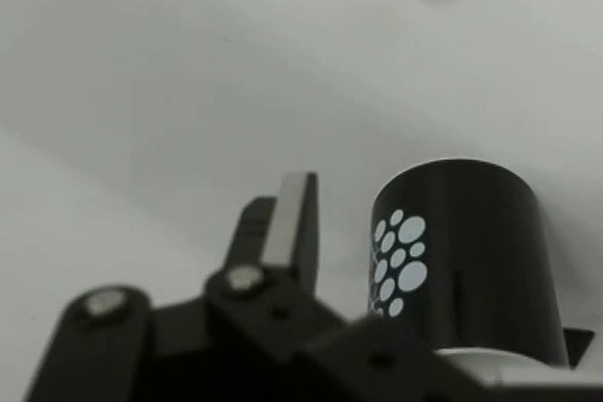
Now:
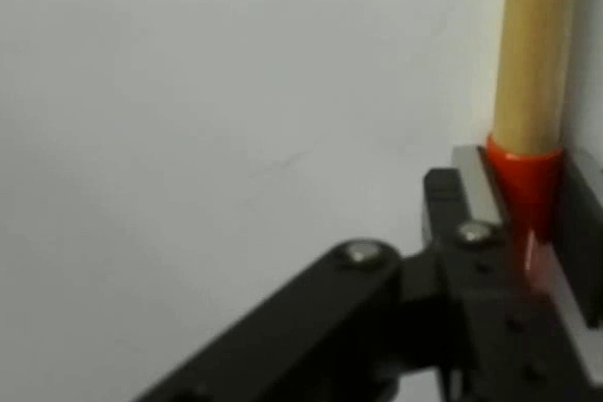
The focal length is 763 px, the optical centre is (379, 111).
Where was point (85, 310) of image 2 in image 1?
[116, 6]
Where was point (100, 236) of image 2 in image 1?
out of view
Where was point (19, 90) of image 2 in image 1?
out of view
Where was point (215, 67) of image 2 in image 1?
out of view
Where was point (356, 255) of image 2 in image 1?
on the gripper
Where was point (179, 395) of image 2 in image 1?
on the gripper
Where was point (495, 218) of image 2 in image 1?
on the gripper
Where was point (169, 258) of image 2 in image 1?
out of view
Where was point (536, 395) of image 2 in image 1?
on the gripper
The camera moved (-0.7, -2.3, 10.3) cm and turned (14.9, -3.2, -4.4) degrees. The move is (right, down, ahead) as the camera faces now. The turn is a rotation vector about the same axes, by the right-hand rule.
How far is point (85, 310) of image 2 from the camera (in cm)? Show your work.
Same point in image 1: (116, 6)
Lens distortion: small
With the camera's turn undone = (116, 6) rotated by (-14.9, 3.2, 4.4) degrees = (165, 188)
Parallax in y = 188 - 310 = -122 px
Pixels from centre = 188 - 111 = 77 px
Depth = (focal length · move down - pixels from centre · move ahead) / parallax = (763 · (-2.3) - 77 · 10.3) / (-122) = (-1754.9 - 793.1) / (-122) = -2548 / (-122) = 20.9 cm
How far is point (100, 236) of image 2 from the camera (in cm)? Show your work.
Same point in image 1: out of view, so can't triangulate
Depth by eye ≈ 19.4 cm
